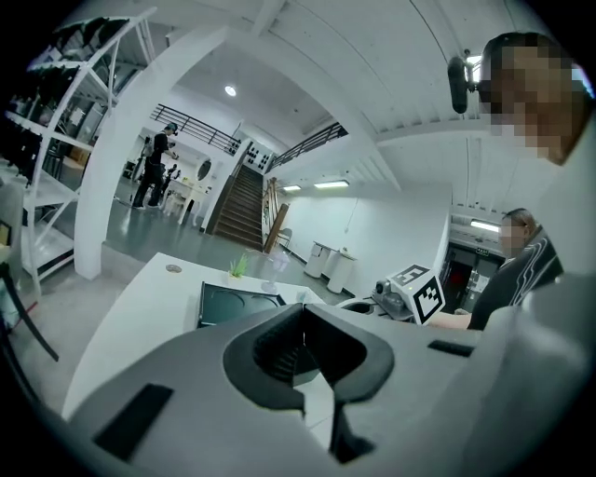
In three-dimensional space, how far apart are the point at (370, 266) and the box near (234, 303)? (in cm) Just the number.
271
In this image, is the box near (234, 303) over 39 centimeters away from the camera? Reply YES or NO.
NO
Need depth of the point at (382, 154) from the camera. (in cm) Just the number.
181
